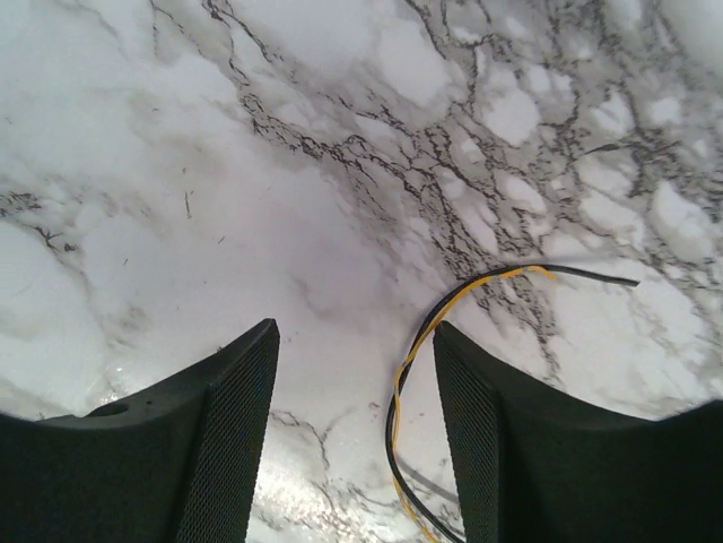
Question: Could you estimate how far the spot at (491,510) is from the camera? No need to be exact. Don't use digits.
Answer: Eighty-six millimetres

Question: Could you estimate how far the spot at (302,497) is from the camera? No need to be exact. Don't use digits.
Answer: One hundred seventy-six millimetres

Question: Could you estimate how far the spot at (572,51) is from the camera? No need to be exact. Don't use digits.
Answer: One hundred seventy-five millimetres

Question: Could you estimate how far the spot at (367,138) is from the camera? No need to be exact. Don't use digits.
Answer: One hundred sixty-seven millimetres

